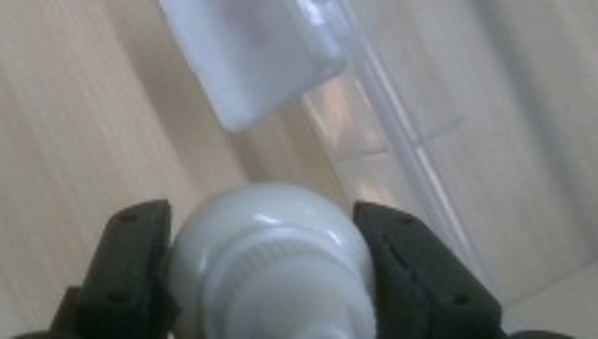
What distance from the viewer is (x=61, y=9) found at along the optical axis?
0.248 metres

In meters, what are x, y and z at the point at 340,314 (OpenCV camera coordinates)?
(0.005, 0.017, 0.073)

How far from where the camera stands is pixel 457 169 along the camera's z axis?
0.285m

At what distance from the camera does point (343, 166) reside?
10.75 inches

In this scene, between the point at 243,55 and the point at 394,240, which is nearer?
the point at 394,240

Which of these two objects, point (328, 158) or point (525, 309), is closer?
point (328, 158)

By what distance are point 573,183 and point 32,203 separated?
23.7 centimetres

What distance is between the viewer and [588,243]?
299 mm

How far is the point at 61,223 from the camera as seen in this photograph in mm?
247

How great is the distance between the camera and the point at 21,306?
24.3 cm

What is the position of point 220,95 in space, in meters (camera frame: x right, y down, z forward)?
(-0.026, -0.024, 0.205)

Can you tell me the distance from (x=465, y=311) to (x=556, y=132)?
0.241m

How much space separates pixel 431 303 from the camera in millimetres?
77

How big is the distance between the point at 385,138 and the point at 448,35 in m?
0.052

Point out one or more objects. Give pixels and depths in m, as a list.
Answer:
- small white bottle (271, 289): 0.075 m

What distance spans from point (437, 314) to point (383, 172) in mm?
203

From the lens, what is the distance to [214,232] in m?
0.087

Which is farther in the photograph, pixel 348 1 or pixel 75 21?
pixel 348 1
